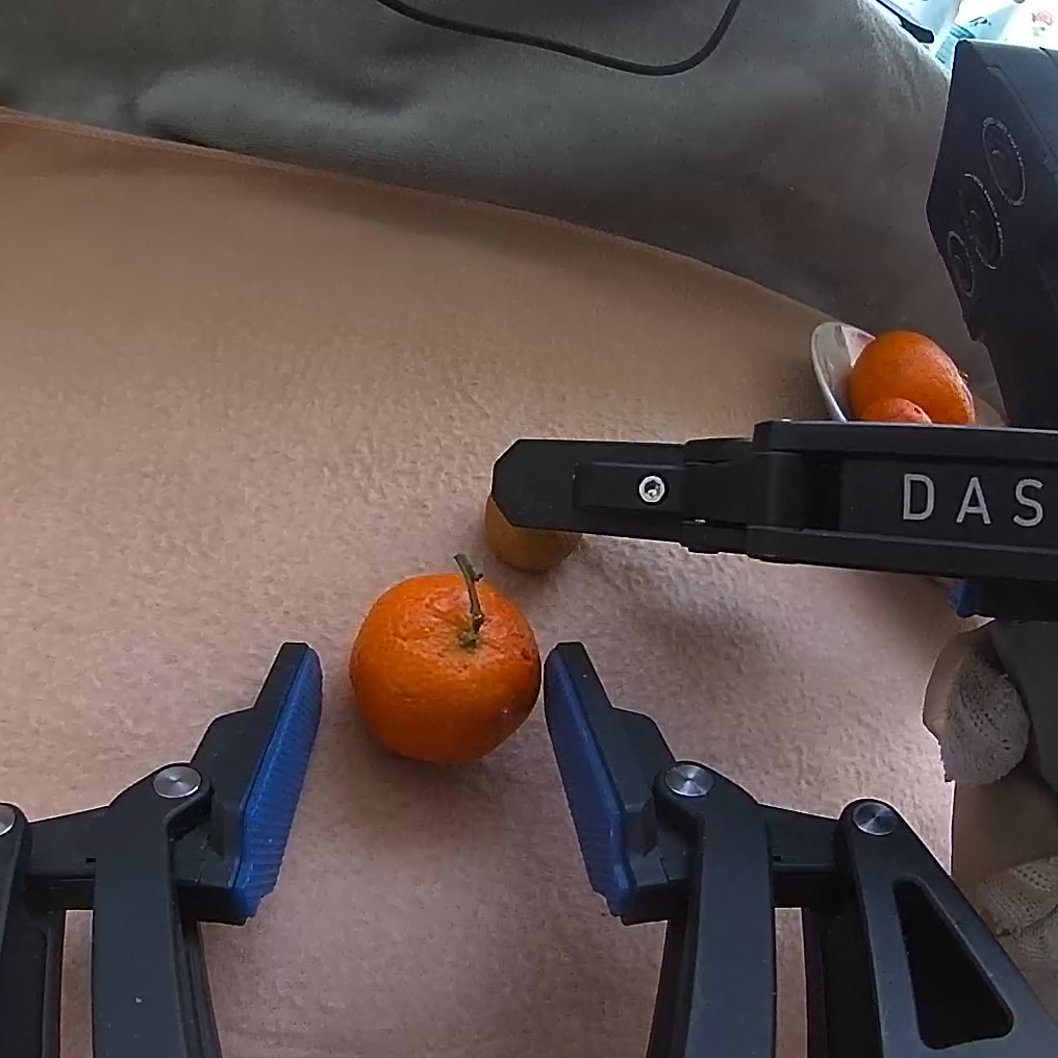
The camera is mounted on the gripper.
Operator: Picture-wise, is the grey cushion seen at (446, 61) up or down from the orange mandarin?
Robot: Up.
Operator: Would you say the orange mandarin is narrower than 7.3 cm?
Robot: Yes.
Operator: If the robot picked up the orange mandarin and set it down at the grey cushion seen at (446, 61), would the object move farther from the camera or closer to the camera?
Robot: Farther.
